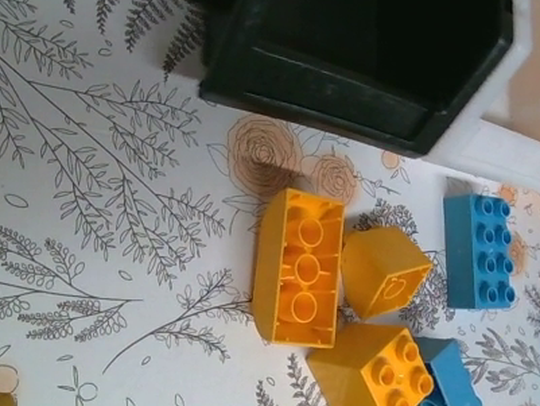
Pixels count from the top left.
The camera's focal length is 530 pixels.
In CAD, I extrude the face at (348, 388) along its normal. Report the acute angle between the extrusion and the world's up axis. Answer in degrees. 90
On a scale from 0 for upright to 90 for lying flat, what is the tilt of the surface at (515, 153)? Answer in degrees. 51
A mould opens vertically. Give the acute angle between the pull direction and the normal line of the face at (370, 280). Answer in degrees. 90
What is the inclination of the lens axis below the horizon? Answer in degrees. 57
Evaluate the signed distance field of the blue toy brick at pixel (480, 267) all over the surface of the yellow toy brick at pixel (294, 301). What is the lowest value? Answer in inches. 4
